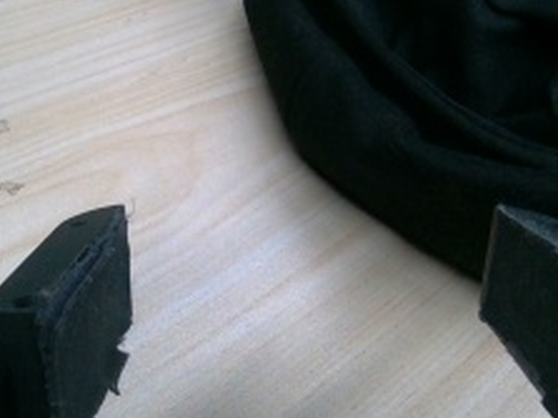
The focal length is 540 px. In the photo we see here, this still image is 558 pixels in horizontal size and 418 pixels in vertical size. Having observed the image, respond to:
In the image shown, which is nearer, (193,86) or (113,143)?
(113,143)

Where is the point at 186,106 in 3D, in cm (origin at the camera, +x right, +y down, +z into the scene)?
(-3.4, -3.7, 19.6)

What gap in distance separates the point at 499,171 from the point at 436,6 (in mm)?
77

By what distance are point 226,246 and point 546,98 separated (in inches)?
4.24

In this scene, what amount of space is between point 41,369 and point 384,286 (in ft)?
0.372

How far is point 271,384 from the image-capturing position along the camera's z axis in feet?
0.460

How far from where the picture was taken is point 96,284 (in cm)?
8.2

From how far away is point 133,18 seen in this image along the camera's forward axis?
22.4cm

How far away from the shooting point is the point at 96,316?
8.2 cm

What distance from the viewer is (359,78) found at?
0.563 feet

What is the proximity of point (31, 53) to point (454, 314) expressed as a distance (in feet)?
0.580

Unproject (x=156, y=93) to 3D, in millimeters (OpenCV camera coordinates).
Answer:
(-45, -43, 199)

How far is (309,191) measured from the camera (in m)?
0.180

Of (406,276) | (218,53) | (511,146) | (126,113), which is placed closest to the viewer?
(511,146)

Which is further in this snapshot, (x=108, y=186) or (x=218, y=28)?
(x=218, y=28)

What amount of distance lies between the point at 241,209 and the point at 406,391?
2.83 inches

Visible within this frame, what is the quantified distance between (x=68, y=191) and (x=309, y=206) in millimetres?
76

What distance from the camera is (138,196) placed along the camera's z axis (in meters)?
0.170

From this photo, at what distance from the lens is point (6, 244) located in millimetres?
153

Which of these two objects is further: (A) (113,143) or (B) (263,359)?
(A) (113,143)

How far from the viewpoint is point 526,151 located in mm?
138

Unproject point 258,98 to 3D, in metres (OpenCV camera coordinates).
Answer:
(-0.008, -0.042, 0.204)

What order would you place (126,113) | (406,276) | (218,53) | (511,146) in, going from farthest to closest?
(218,53) > (126,113) > (406,276) > (511,146)
